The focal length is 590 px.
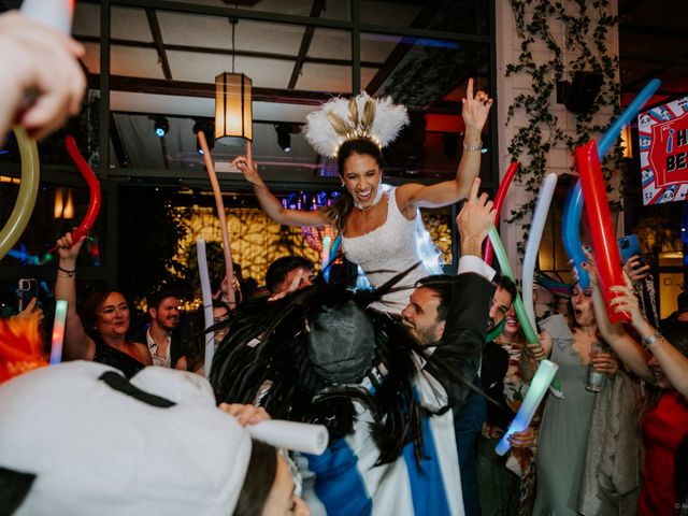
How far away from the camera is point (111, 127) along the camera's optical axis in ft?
17.5

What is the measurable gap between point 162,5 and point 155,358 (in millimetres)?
3124

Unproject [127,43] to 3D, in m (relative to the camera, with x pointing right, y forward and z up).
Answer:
(-2.15, 5.90, 2.13)

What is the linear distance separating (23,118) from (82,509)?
16.9 inches

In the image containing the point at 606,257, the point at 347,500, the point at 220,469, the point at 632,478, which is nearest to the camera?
the point at 220,469

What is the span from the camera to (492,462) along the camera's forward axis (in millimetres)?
3088

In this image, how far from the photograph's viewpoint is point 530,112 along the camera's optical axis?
573 centimetres

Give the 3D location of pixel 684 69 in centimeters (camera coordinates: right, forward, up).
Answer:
(395, 689, 219)

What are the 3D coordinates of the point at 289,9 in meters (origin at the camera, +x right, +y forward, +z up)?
(-0.53, 5.80, 2.43)

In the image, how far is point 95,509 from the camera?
676 mm

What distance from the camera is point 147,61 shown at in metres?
6.20

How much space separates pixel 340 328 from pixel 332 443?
268mm

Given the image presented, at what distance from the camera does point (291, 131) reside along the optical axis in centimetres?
730

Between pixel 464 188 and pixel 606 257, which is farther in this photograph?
pixel 464 188

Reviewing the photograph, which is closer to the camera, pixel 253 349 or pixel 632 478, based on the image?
pixel 253 349

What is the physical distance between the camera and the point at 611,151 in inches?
230

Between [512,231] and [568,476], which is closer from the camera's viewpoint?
[568,476]

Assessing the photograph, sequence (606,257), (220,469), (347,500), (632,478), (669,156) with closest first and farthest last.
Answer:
1. (220,469)
2. (347,500)
3. (606,257)
4. (632,478)
5. (669,156)

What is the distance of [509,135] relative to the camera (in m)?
5.71

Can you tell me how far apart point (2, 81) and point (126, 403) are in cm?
41

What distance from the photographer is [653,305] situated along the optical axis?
12.5 feet

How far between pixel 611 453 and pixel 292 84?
5.13 meters

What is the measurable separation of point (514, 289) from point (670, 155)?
1546 mm
